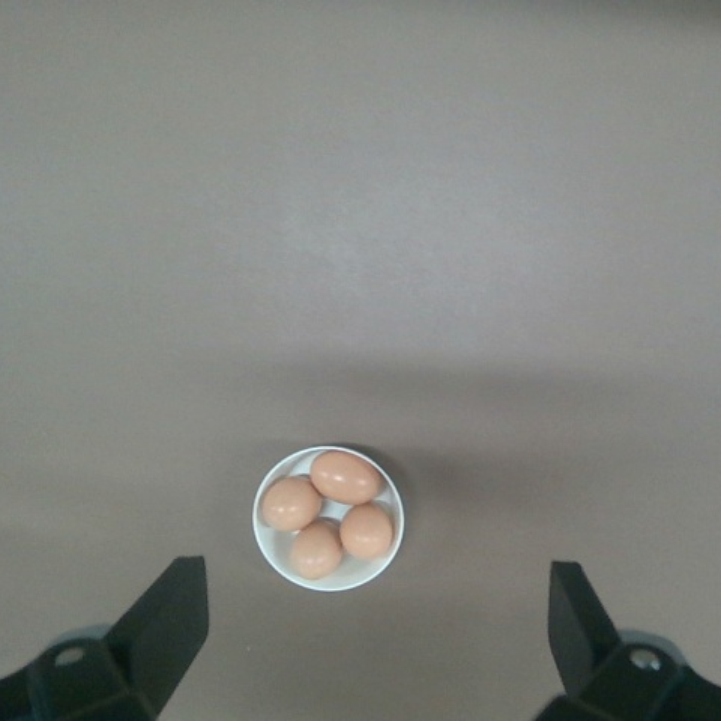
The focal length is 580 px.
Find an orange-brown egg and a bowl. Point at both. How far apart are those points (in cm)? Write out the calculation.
Orange-brown egg: at (367, 526), depth ≈ 45.8 cm
Bowl: at (353, 571), depth ≈ 46.8 cm
Difference across the image ≈ 4.1 cm
Depth difference = 46.8 - 45.8 = 1.0 cm
Distance = √(difference across the image² + depth difference²) = √(4.1² + 1.0²) = 4.2 cm
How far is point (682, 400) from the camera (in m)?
0.490
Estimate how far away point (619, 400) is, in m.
0.491
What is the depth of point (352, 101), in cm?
46.6
